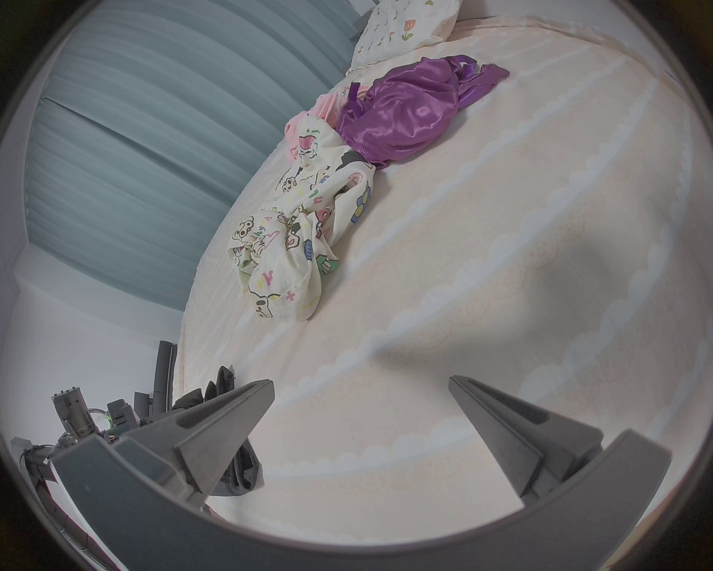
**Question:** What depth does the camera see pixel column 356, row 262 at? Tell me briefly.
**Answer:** The depth of pixel column 356, row 262 is 18.4 cm.

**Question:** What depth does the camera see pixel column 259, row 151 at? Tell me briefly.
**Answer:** The depth of pixel column 259, row 151 is 109.2 cm.

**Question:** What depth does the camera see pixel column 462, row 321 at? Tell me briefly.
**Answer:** The depth of pixel column 462, row 321 is 11.0 cm.

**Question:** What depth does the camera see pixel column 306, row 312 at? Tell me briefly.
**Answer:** The depth of pixel column 306, row 312 is 17.9 cm.

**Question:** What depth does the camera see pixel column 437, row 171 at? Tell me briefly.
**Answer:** The depth of pixel column 437, row 171 is 15.9 cm.

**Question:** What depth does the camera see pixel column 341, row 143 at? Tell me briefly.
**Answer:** The depth of pixel column 341, row 143 is 19.2 cm.

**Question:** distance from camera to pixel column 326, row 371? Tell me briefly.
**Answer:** The distance between the lens and pixel column 326, row 371 is 16.2 cm.

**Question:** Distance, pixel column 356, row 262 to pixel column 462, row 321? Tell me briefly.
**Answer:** The 3D distance between pixel column 356, row 262 and pixel column 462, row 321 comes to 10.8 cm.

